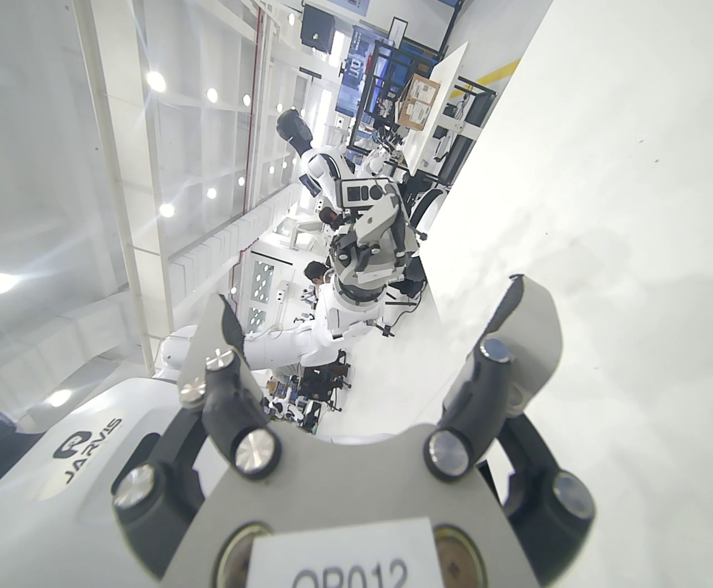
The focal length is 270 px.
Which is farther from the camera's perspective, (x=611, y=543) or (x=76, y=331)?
(x=76, y=331)

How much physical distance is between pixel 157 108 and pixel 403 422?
4.870 metres

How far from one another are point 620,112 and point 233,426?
359 mm

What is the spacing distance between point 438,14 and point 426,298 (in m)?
4.452

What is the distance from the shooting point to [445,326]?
0.394 metres

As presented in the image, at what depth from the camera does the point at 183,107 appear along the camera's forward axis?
3.713m

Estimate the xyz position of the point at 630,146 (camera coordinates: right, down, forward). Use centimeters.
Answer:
(22.0, -10.9, 20.7)

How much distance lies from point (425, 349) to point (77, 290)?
477.4cm

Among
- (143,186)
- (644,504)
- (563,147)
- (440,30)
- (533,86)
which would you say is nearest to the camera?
(644,504)

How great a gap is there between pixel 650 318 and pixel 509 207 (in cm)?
21.3

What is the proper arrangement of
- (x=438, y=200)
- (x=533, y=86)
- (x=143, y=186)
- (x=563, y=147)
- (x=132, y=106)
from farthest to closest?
(x=143, y=186)
(x=132, y=106)
(x=438, y=200)
(x=533, y=86)
(x=563, y=147)

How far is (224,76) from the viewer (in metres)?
4.129

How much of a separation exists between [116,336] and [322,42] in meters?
6.183

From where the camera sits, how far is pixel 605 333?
183 mm

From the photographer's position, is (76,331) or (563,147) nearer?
(563,147)

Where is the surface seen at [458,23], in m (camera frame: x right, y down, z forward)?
(1.378, -3.643, 3.575)

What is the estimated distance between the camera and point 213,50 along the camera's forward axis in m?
3.737

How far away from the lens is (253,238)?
5.676 m

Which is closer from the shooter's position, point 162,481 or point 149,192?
point 162,481

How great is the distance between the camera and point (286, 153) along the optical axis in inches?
223.08

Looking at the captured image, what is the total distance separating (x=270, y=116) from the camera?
5.245 meters

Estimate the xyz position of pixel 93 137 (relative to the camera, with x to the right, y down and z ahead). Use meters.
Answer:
(-3.116, -1.643, 2.854)

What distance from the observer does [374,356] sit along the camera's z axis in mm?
3311
